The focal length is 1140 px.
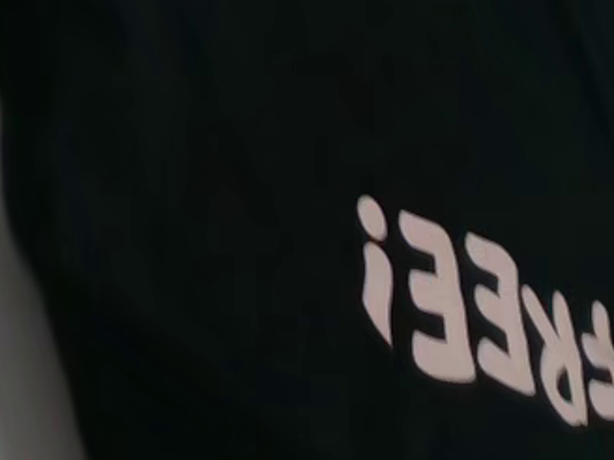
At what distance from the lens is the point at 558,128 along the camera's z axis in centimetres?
48.5

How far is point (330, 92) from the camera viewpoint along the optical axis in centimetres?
35.2

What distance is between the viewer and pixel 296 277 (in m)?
0.309

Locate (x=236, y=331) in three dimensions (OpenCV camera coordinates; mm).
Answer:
(-17, 25, 280)

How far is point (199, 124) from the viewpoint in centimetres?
29.1

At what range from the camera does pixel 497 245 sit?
0.409 meters

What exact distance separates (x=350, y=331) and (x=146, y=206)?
0.275 ft

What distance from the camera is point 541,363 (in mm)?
406

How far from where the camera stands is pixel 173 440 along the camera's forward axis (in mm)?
250

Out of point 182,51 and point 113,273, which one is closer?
point 113,273

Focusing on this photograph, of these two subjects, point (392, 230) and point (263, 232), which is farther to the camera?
point (392, 230)

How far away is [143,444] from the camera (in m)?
0.244

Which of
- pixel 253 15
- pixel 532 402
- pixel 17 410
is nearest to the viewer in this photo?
pixel 17 410

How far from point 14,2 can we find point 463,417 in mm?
186

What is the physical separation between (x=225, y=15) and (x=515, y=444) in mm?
168

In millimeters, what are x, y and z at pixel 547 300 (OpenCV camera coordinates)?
(90, 26, 427)

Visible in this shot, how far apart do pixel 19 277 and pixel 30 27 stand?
0.055 meters

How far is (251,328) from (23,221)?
0.072 metres

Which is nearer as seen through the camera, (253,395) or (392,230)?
(253,395)

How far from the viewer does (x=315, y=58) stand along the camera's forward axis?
35.1 centimetres

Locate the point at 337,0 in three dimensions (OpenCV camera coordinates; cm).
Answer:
(1.0, -7.6, 37.2)

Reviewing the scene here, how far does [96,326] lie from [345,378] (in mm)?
92

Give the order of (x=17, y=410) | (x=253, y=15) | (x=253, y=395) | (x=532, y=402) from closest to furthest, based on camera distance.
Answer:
(x=17, y=410) < (x=253, y=395) < (x=253, y=15) < (x=532, y=402)
